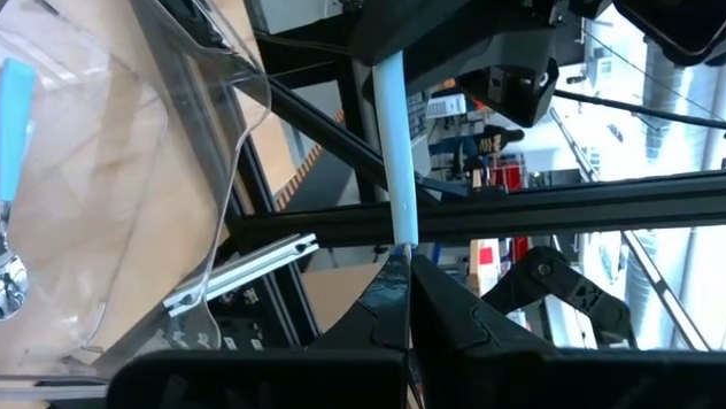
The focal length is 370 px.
From where this photo was taken, how far away is pixel x=238, y=177 in cm? No need to be exact.
45
From where this photo was taken, how far away is pixel x=580, y=367 in cm? No need to be exact.
3
From where this photo was taken, how far away is pixel x=692, y=149 in cm? No need to be exact.
325
From where this photo was taken, how far away is pixel x=58, y=339 in cm? No need to be exact.
25
From where this photo was taken, how far away is pixel x=252, y=332 in cm? No need to be exact.
48
From where this photo was taken, how far away is pixel x=210, y=241 in cm? No need to be exact.
40
Is the separation between pixel x=38, y=169 and the camera under 20 cm? Return a boolean.
False
